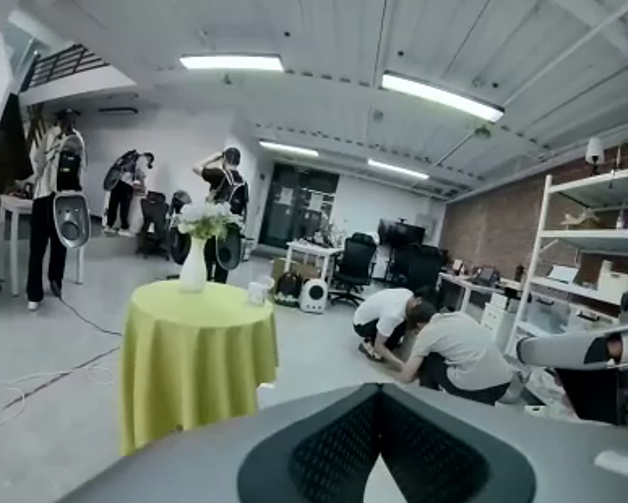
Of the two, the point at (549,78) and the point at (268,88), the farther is the point at (268,88).
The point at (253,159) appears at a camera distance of 5.25m.
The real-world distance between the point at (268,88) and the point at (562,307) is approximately 4.29m.
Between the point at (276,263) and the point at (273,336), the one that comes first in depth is the point at (273,336).
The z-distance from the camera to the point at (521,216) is 2.66m.
